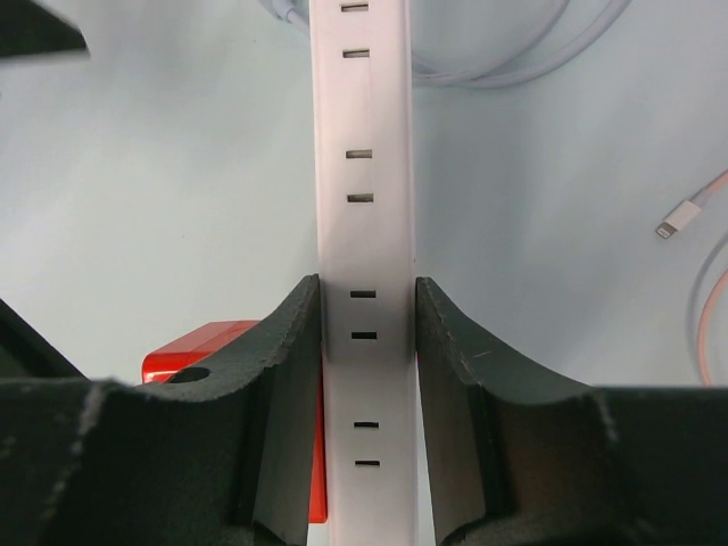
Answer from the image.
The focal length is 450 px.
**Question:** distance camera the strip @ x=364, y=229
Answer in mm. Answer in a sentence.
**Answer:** Looking through the camera, the strip @ x=364, y=229 is about 148 mm away.

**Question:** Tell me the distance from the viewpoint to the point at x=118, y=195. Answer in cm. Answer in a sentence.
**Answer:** Looking through the camera, the point at x=118, y=195 is about 38.1 cm away.

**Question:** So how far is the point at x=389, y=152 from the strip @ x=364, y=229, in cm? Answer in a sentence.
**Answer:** The vector from the point at x=389, y=152 to the strip @ x=364, y=229 has a length of 2.6 cm.

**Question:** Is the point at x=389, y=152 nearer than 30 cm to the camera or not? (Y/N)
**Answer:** Y

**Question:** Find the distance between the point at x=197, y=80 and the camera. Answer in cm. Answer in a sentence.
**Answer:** The range from the camera to the point at x=197, y=80 is 35.5 cm.

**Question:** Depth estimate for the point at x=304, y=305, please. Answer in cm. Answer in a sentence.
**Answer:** The estimated depth of the point at x=304, y=305 from the camera is 12.5 cm.

